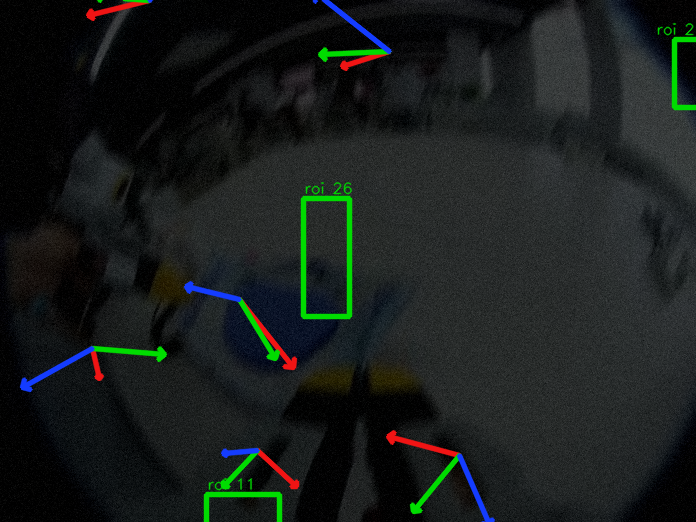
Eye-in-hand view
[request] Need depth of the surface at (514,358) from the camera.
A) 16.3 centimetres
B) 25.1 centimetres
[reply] A
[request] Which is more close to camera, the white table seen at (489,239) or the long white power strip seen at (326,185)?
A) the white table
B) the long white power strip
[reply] A
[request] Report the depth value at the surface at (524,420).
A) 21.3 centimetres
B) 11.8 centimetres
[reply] B
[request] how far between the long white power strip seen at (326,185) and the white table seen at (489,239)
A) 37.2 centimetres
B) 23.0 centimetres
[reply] A
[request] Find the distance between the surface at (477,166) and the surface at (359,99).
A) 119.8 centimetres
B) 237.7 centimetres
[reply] B
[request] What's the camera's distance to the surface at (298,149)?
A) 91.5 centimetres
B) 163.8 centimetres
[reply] A
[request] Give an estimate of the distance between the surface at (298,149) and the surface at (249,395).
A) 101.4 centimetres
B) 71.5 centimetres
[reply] A
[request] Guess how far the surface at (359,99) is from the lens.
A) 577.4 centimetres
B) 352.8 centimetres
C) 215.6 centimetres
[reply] C
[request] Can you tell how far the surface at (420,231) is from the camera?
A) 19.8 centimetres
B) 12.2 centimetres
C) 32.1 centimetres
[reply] C
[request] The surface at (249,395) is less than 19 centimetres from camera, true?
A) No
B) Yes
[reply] B
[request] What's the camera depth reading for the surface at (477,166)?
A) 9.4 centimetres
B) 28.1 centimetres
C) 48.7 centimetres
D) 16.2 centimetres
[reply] C
